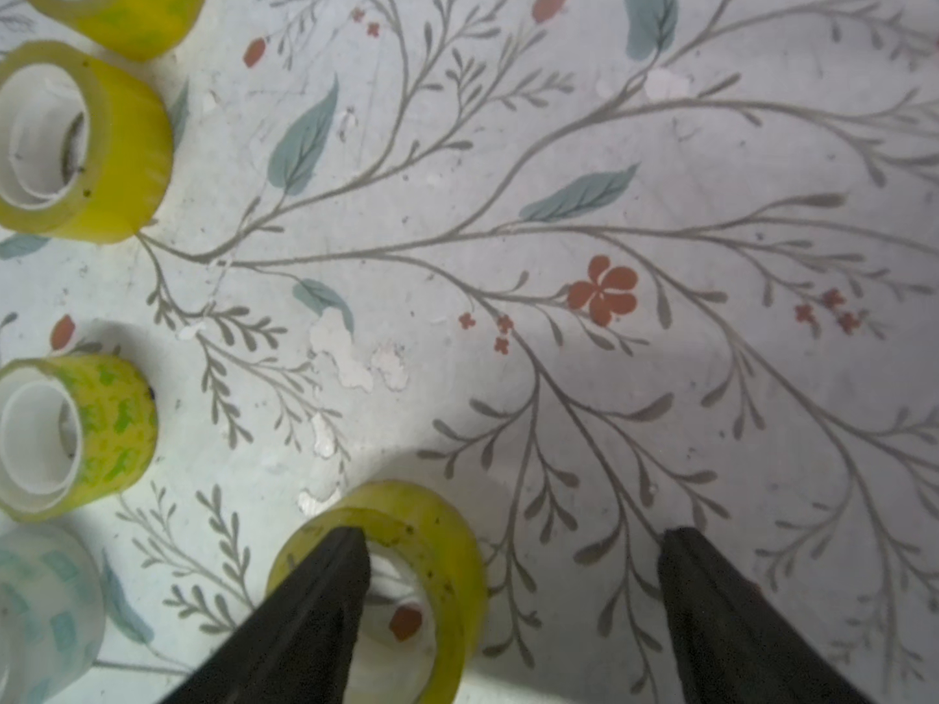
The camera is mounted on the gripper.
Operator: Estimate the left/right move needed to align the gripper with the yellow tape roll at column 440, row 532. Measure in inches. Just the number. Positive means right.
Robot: -0.7
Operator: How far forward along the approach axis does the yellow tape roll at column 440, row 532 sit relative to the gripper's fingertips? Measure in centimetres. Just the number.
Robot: 0.6
